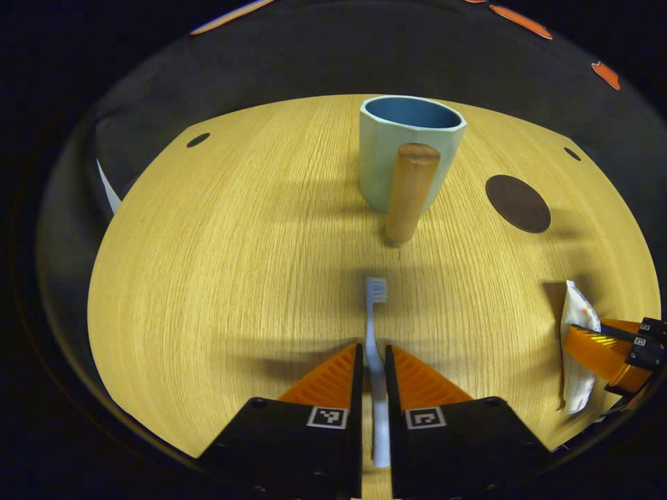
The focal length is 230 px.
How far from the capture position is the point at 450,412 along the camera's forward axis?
5.8 cm

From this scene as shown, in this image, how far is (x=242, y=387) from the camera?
0.143 metres

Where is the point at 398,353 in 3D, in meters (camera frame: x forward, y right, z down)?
(0.120, 0.038, 0.074)

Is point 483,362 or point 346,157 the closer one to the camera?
point 483,362

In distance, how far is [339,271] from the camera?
184mm

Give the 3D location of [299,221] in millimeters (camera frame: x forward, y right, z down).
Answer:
(214, -33, -31)

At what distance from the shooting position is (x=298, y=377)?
14.4 cm

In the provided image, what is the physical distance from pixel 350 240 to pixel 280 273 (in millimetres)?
70

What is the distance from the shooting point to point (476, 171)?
225mm

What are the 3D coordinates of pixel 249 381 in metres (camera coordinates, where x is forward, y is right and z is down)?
(0.145, -0.076, 0.121)

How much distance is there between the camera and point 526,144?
260mm

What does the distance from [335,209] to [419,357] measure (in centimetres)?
16.9

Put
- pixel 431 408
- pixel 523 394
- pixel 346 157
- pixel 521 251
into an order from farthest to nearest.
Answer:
pixel 346 157 > pixel 521 251 > pixel 523 394 > pixel 431 408

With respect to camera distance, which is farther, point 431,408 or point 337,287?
point 337,287

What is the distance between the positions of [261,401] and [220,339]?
114mm

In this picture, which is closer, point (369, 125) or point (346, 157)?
point (369, 125)

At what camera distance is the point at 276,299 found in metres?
0.178

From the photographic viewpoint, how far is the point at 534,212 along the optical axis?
184mm

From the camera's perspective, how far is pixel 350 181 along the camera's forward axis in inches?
9.24

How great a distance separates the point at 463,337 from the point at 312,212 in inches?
7.43

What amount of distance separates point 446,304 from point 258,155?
0.321 meters

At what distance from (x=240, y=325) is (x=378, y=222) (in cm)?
16.3

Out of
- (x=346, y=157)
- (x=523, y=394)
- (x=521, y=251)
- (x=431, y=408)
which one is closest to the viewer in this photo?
(x=431, y=408)
